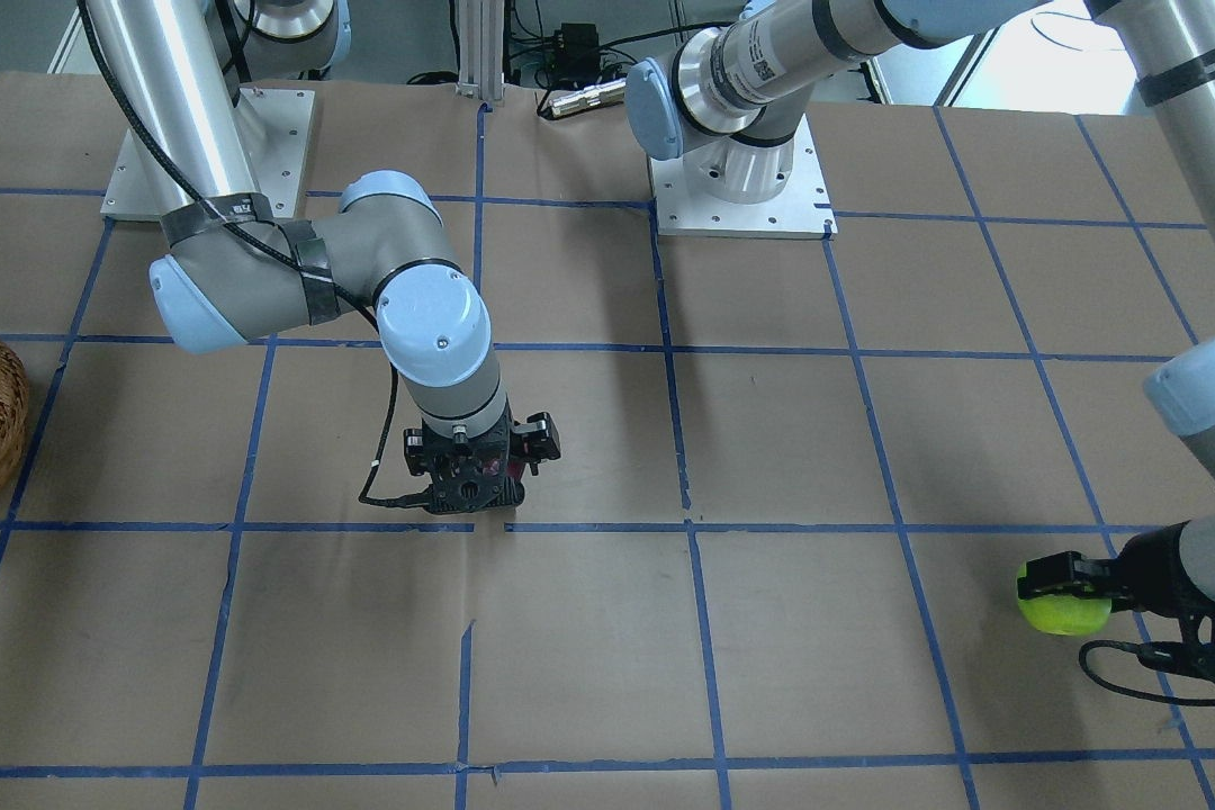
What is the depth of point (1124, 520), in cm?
89.7
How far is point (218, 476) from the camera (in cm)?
86.9
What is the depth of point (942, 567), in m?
0.858
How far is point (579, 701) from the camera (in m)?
0.770
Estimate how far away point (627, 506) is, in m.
0.873
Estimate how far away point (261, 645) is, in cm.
78.2
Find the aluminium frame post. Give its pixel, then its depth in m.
(479, 23), 1.089 m
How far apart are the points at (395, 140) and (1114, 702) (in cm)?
110.8
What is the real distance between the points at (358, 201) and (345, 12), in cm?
47.4
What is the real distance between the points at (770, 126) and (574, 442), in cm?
48.2
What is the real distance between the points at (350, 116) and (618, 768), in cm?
94.8
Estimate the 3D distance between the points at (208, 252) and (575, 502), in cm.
46.6
